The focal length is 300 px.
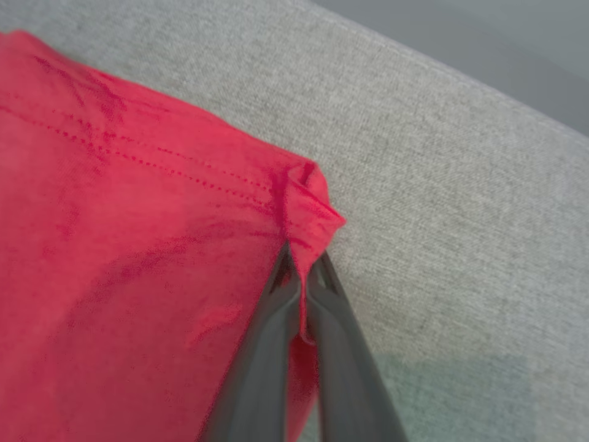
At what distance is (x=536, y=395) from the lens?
4.23 inches

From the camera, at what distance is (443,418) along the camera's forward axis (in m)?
0.100

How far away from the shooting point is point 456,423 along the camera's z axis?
0.103 metres

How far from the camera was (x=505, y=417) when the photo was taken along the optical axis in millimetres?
107
